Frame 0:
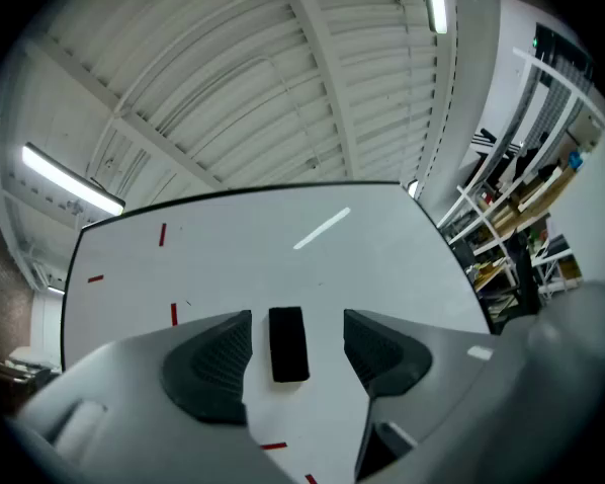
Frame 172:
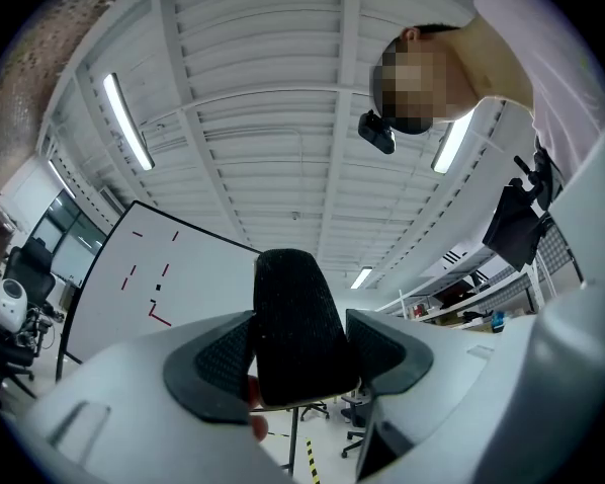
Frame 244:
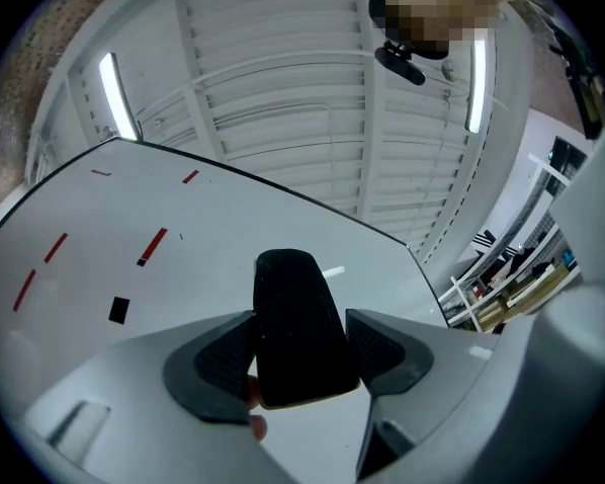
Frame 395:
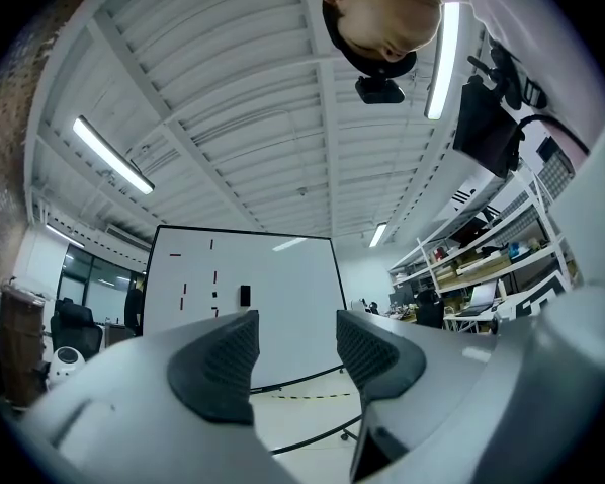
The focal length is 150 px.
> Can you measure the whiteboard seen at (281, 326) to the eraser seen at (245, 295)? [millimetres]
260
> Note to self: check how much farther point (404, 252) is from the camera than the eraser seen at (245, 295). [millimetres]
3797
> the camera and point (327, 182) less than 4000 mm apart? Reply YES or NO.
YES
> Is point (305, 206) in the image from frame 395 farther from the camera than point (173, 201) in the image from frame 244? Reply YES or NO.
YES
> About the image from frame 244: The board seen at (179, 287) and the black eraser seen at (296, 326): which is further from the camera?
board
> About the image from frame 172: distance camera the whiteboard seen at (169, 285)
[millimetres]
588
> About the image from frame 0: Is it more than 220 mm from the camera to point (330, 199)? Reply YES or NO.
YES
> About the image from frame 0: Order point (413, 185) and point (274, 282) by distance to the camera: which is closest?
point (274, 282)
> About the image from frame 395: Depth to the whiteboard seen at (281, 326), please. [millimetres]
775
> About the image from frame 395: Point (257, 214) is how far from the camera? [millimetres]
2804
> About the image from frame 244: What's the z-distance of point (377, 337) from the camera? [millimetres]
72
